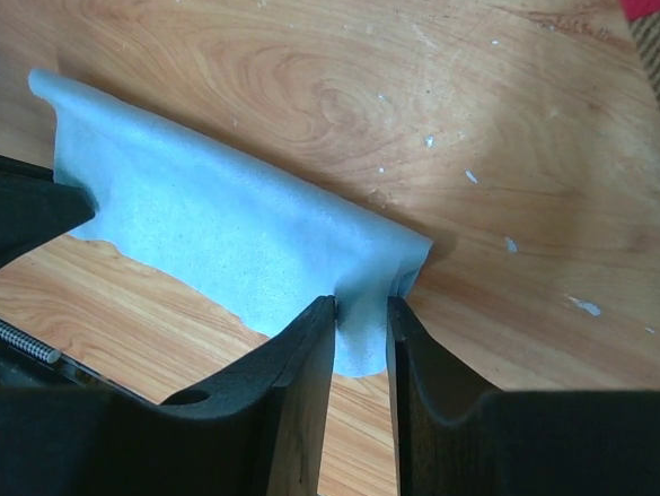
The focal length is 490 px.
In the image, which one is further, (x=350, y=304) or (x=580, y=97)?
(x=350, y=304)

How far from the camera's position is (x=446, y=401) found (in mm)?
72

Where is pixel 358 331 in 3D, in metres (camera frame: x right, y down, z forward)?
(0.009, 0.027, 0.155)

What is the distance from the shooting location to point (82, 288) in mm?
225

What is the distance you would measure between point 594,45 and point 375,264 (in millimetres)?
76

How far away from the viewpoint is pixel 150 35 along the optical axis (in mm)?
150

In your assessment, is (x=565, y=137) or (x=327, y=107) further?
(x=327, y=107)

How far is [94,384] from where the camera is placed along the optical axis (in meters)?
0.28

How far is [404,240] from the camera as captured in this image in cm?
13.2

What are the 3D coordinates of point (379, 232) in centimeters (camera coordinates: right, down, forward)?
(1.4, -0.4, 13.4)

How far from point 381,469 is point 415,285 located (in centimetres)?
8.6

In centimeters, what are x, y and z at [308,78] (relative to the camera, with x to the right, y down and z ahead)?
(-0.5, -4.6, 13.1)

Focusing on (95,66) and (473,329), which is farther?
(95,66)

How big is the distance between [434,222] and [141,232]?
0.11 meters

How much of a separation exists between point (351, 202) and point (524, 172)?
4.9 cm

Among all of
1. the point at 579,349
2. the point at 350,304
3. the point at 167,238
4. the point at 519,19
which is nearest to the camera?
the point at 519,19

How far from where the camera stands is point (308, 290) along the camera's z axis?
15.8 cm

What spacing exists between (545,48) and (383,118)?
42mm

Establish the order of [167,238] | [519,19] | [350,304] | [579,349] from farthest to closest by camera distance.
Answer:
[167,238] > [350,304] > [579,349] > [519,19]

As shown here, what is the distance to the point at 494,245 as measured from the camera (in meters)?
0.13

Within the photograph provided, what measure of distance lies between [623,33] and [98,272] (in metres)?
0.21

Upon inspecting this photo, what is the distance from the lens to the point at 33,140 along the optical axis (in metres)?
0.20

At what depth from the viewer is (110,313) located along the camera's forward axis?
224mm
